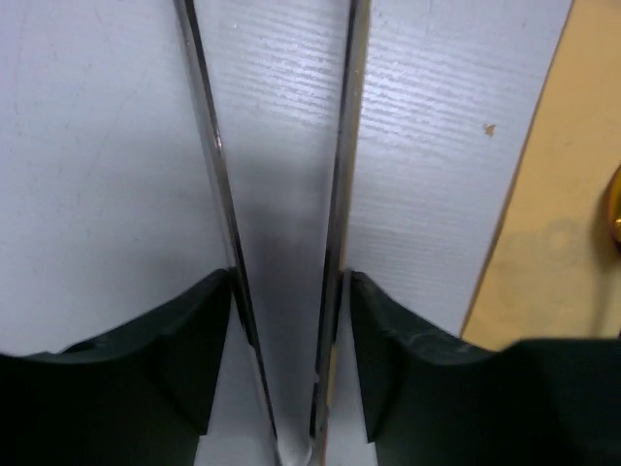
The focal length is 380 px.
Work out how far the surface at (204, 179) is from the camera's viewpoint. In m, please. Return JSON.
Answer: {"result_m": 0.142}
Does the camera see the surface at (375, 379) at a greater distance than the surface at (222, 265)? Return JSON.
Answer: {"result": false}
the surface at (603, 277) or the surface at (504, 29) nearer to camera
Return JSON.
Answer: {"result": "surface at (504, 29)"}
